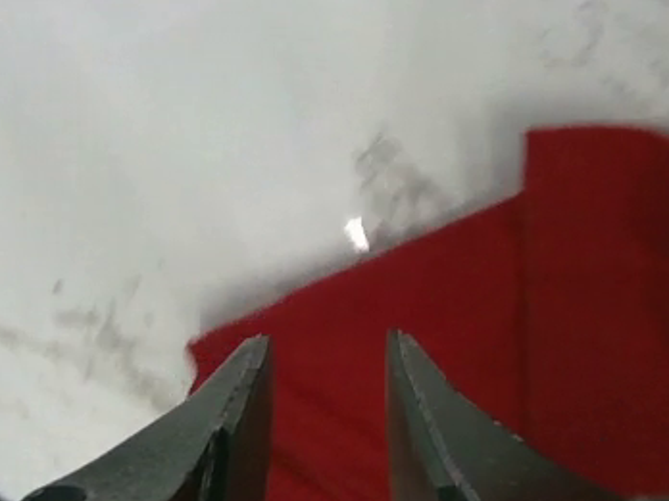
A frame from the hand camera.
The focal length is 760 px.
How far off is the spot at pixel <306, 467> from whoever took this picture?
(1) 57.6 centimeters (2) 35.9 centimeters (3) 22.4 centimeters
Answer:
3
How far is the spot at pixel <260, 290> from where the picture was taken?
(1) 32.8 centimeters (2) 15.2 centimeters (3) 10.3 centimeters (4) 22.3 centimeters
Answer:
4
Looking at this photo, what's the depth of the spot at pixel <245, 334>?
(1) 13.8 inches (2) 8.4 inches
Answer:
2
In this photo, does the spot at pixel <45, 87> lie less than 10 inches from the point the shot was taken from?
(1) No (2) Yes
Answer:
2
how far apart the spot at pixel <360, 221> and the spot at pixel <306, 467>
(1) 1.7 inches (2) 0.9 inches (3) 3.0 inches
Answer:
3
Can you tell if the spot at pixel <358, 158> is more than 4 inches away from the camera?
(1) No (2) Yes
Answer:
2
